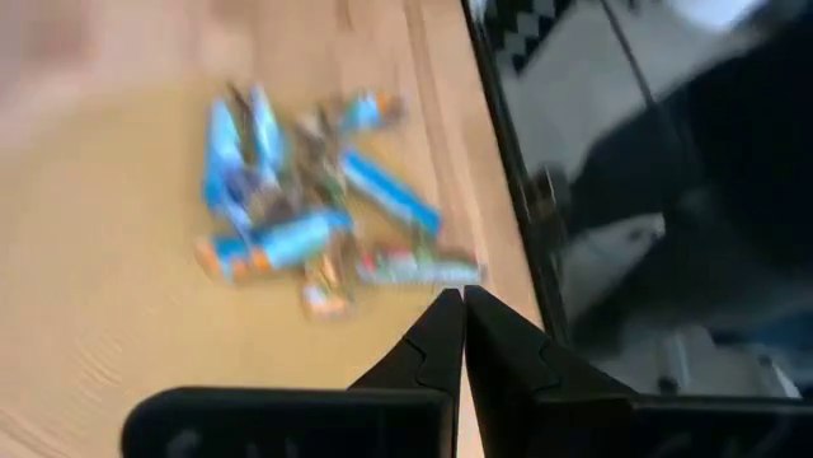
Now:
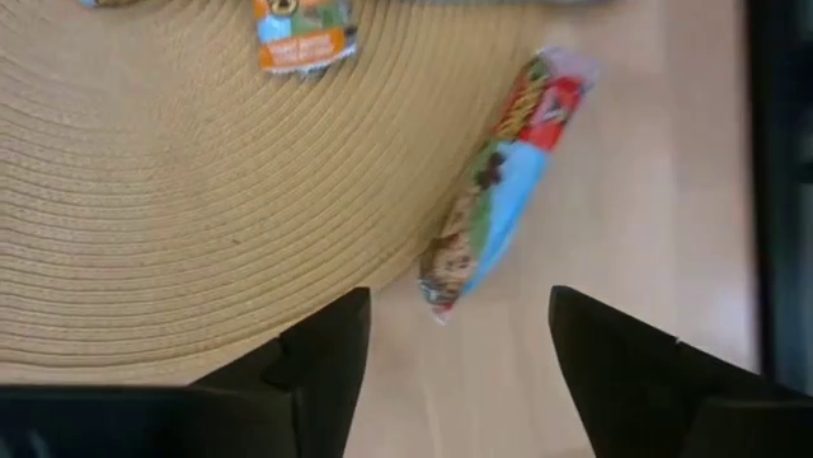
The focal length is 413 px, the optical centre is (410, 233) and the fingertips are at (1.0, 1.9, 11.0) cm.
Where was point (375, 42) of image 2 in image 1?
[363, 301]
